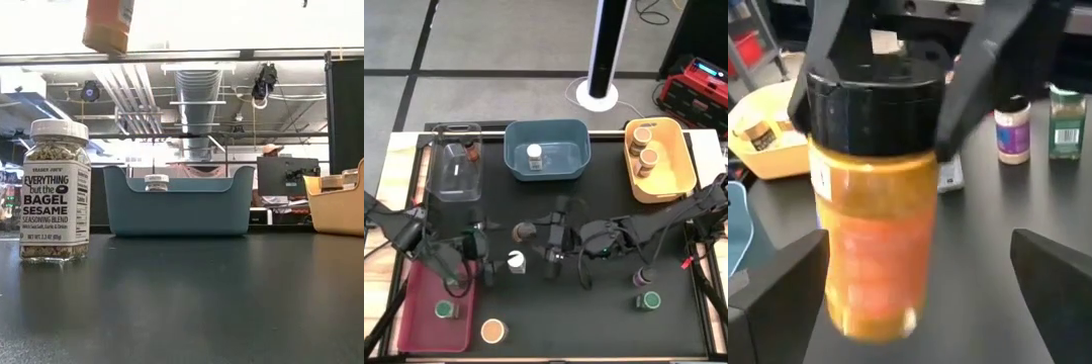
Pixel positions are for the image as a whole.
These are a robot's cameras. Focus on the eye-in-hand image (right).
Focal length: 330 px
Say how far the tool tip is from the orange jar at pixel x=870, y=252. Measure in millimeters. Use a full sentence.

The distance separating the orange jar at pixel x=870, y=252 from the fingertips is 18 mm.

